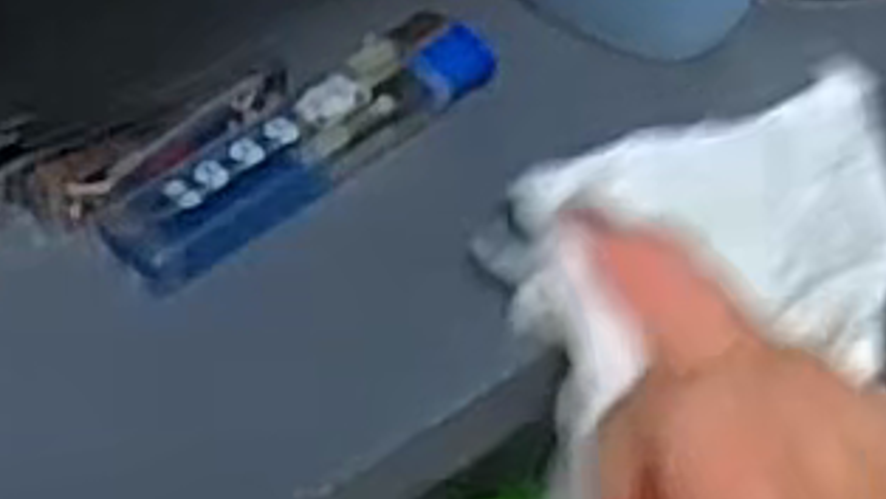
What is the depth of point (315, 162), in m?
0.370
